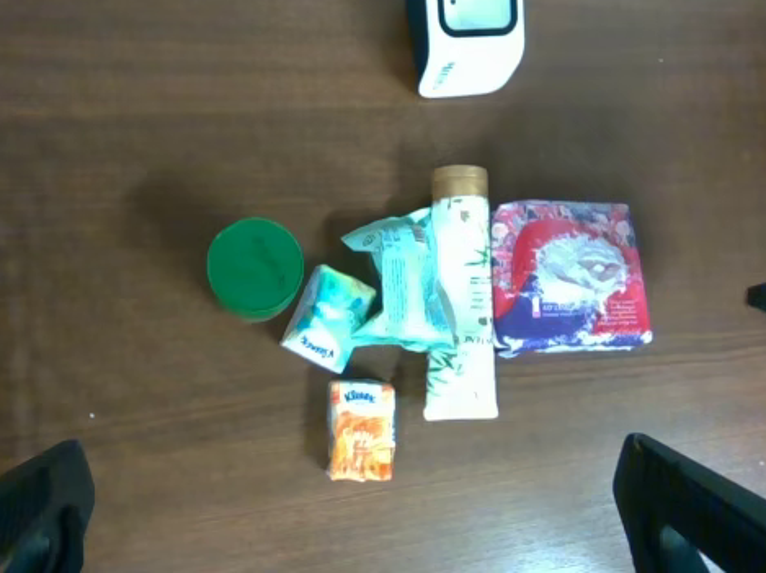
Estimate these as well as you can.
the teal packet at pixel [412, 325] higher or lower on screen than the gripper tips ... higher
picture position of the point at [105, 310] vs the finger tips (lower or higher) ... higher
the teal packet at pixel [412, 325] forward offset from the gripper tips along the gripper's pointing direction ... 28.3 cm
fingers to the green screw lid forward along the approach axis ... 25.9 cm
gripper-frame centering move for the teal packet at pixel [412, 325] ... right: 4.1 cm, down: 14.0 cm
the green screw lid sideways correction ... left: 7.0 cm
